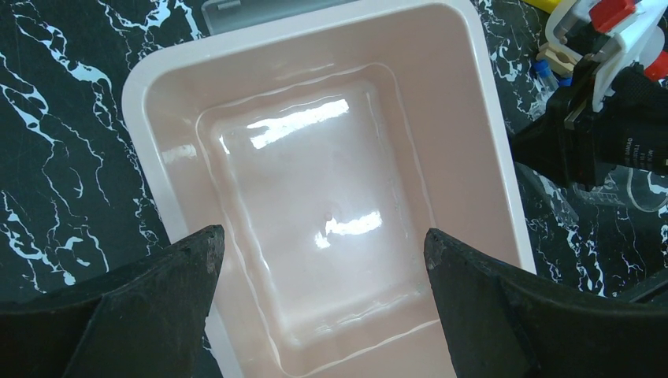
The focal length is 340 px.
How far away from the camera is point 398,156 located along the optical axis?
34.0 cm

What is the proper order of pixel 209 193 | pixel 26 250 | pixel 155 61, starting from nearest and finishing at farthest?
1. pixel 155 61
2. pixel 209 193
3. pixel 26 250

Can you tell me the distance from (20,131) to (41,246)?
0.333 ft

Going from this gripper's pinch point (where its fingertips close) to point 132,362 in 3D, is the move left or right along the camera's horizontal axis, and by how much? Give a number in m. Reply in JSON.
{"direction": "left", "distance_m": 0.044}

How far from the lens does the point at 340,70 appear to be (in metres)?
0.290

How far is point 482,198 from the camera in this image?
0.245 m

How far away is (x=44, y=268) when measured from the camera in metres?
0.303

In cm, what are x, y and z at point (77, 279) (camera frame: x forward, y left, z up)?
(30.9, 23.0, -8.1)

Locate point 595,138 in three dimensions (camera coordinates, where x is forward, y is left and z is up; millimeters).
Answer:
(260, -207, 42)

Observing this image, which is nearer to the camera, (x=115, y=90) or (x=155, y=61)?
(x=155, y=61)

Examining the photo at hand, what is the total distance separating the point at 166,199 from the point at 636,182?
528 mm

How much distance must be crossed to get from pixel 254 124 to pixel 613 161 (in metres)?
0.303

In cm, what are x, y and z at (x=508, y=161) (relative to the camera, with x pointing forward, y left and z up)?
(22.0, -11.7, 2.0)

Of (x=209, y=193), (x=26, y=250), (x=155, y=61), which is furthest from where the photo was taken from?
(x=26, y=250)

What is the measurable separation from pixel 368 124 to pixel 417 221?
110mm

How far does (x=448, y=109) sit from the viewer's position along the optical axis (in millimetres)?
249

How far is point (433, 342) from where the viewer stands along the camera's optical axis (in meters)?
0.317

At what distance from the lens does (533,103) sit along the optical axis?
38.4cm

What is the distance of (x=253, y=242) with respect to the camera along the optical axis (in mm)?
333

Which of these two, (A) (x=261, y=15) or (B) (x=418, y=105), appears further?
(A) (x=261, y=15)

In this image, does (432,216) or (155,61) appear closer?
(155,61)

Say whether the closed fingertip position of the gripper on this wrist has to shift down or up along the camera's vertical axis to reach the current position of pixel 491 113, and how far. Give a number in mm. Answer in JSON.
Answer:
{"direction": "up", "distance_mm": 68}

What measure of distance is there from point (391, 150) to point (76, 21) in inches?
11.99

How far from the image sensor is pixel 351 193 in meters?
0.346

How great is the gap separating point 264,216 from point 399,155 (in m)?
0.147

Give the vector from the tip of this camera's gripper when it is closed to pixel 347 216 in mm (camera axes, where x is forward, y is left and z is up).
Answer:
(198, -23, -7)

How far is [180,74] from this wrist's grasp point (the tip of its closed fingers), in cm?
11.9
